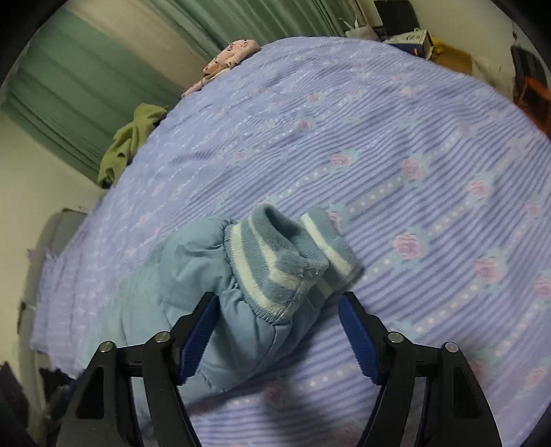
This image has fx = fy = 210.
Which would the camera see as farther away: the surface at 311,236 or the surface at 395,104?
The surface at 395,104
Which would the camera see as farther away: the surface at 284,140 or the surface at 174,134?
The surface at 174,134
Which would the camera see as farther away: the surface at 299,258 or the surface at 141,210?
The surface at 141,210
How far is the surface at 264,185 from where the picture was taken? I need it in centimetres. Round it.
About 21 centimetres
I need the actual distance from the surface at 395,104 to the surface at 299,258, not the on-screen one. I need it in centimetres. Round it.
About 22 centimetres
